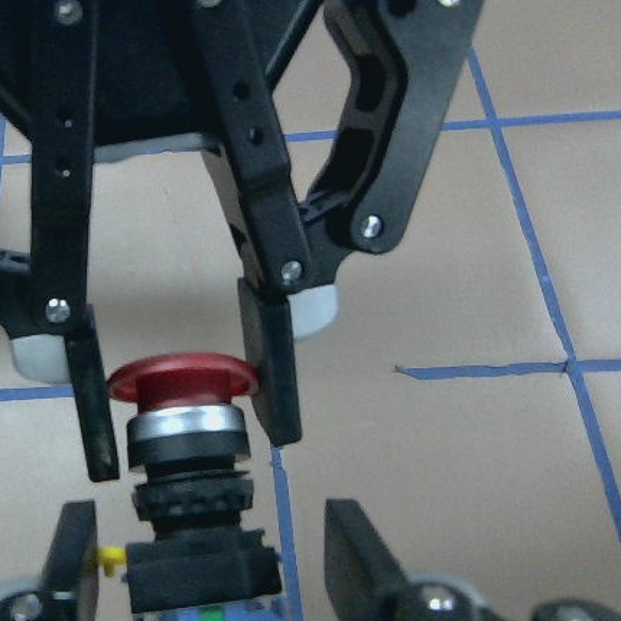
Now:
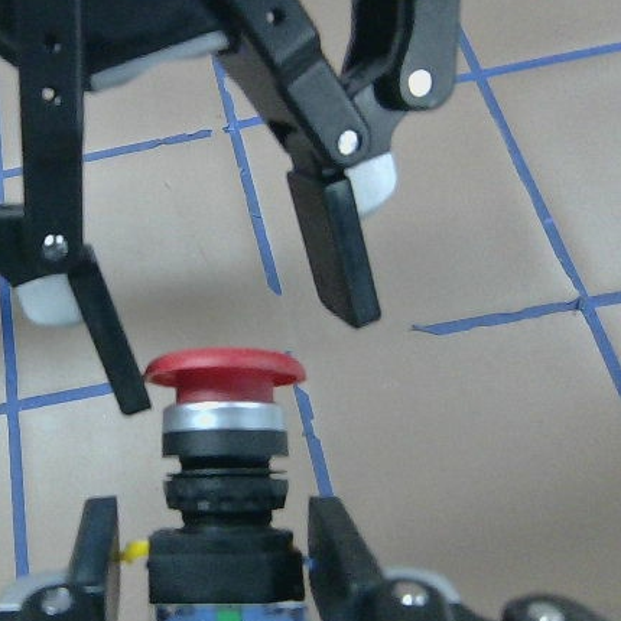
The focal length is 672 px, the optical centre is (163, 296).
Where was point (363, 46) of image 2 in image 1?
moved
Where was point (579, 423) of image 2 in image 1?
[552, 488]
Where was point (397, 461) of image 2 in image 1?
[363, 503]
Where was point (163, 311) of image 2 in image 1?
[145, 319]
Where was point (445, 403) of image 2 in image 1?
[419, 450]
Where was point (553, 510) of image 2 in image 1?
[515, 574]
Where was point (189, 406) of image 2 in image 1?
moved
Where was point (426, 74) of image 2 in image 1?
moved
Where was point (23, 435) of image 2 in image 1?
out of view
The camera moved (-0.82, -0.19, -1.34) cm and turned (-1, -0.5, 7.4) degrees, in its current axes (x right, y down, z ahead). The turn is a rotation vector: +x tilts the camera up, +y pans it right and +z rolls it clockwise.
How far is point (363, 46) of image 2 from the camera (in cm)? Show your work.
Match in image 1: it moved, so can't triangulate
Estimated depth ≈ 15.3 cm
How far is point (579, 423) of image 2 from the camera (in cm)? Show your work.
Match in image 1: (552, 488)
Lens distortion: small
Without the rotation = (552, 488) rotated by (1, 0.5, -7.4) degrees = (579, 424)
Disparity in y = 424 − 423 = 1 px, too small to triangulate
Estimated depth ≈ 50.5 cm
